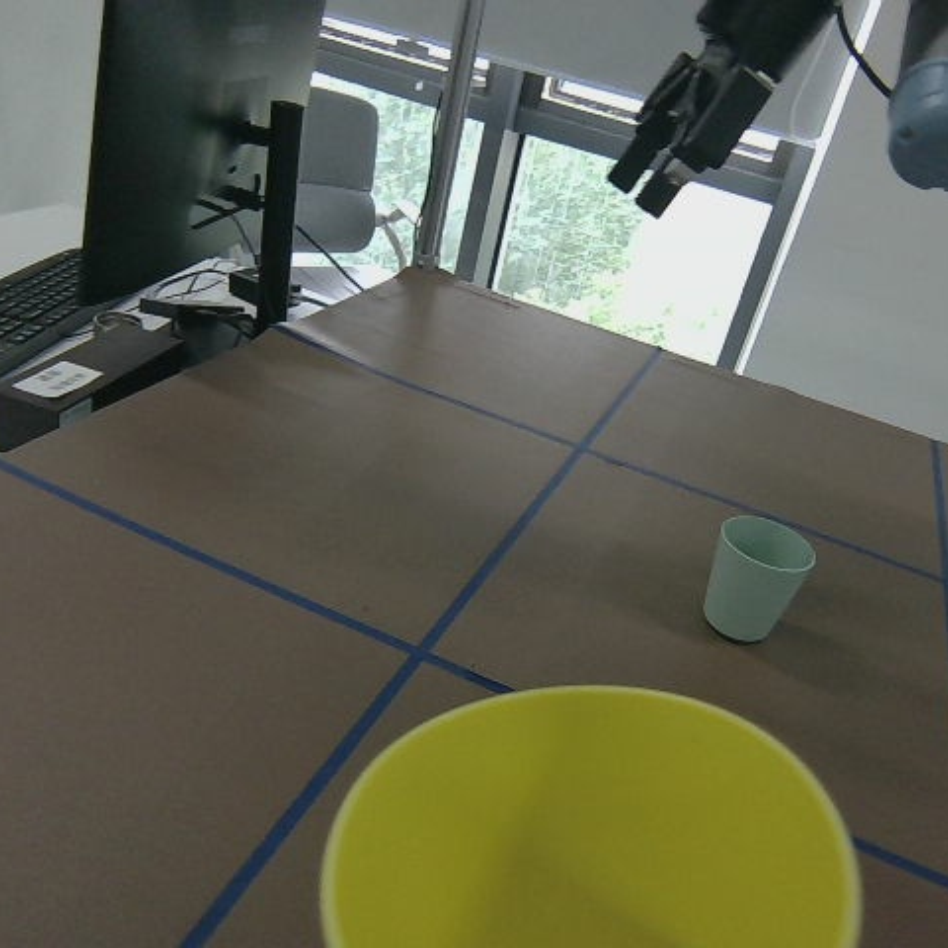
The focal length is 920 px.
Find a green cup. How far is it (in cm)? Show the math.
Position in the image: (765, 561)
Edges: (736, 641), (775, 523)
Apparent span = √((775 - 736)² + (641 - 523)²) = 124 px
Real span ≈ 10.5 cm
Distance = focal length × real span / apparent span = 920 × 10.5 / 124 = 77.9 cm
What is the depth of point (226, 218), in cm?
113.8
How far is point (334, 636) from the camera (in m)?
0.658
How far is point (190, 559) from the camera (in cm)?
69.6
